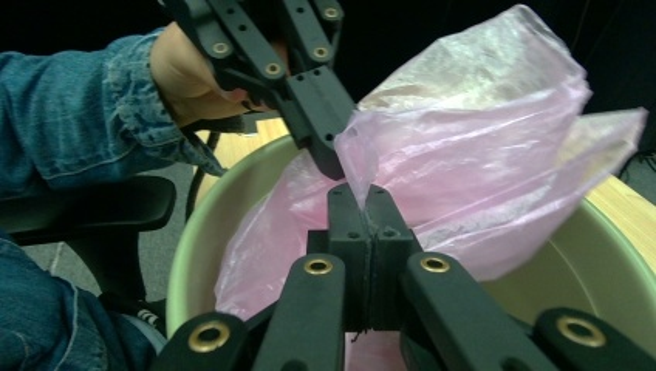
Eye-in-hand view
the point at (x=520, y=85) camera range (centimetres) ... 17.5
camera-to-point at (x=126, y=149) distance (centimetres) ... 27.5
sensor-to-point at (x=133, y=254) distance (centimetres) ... 44.9
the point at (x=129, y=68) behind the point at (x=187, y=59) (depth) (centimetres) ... 3.3
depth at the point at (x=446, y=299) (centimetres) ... 6.1
